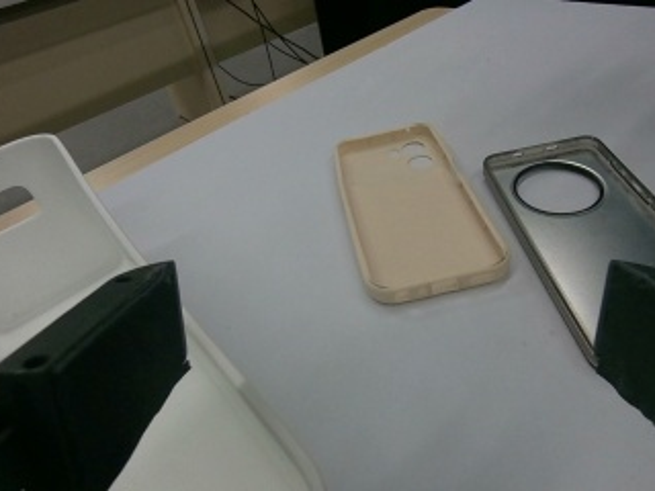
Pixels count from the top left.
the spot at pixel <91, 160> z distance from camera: 205.1 centimetres
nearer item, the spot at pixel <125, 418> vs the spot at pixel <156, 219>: the spot at pixel <125, 418>
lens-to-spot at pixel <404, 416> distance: 19.2 centimetres
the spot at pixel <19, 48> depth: 132.1 centimetres
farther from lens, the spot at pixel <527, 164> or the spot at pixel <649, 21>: the spot at pixel <649, 21>
